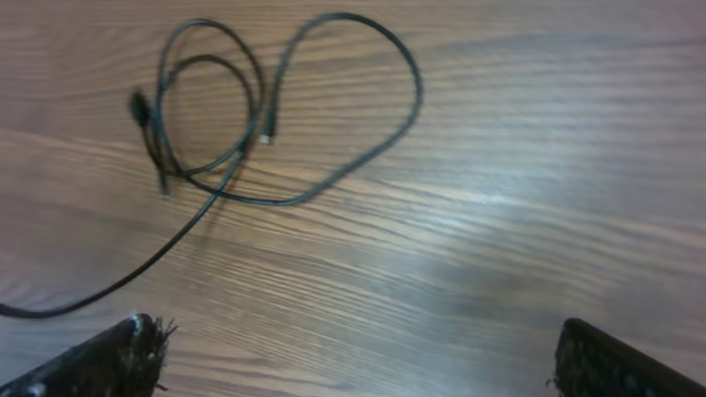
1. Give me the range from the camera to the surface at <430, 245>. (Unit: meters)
Depth: 0.301 m.
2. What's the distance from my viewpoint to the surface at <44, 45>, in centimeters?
Close to 45.9 cm.
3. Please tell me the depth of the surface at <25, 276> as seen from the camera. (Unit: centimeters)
It's 45.2 cm away.
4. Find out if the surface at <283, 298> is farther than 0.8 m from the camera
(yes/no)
No.
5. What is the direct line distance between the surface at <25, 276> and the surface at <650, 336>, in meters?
That's roughly 0.584 m.
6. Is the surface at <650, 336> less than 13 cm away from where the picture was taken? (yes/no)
No.
